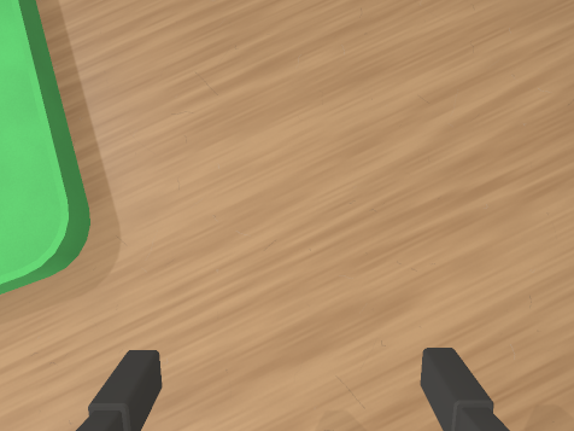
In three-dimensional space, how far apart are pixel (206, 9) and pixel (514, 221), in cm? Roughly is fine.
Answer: About 18 cm
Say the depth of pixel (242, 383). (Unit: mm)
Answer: About 159 mm
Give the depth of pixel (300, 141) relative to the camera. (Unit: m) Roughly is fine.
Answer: About 0.18 m
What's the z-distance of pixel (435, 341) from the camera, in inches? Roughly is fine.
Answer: About 6 in
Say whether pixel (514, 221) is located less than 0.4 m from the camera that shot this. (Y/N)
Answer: Y
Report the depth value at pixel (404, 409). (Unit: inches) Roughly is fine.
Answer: About 6 in
